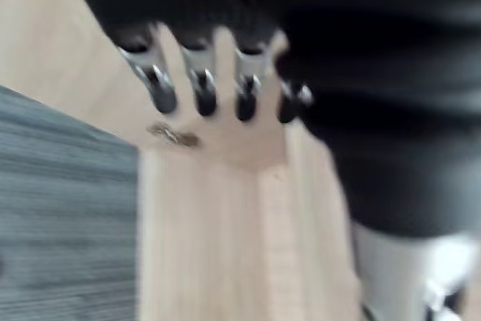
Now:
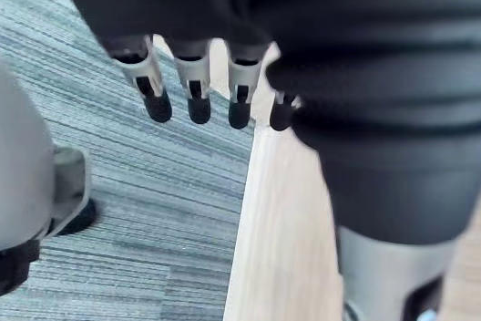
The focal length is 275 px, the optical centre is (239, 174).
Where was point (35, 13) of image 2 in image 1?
out of view
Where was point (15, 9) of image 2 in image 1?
out of view
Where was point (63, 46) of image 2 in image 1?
out of view
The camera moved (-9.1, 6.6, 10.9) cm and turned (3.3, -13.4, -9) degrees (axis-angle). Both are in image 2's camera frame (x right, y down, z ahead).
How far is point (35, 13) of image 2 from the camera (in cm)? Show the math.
Same point in image 1: out of view, so can't triangulate
Depth by eye ≈ 43.3 cm
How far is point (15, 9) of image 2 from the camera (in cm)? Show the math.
Same point in image 1: out of view, so can't triangulate
Depth by eye ≈ 41.9 cm
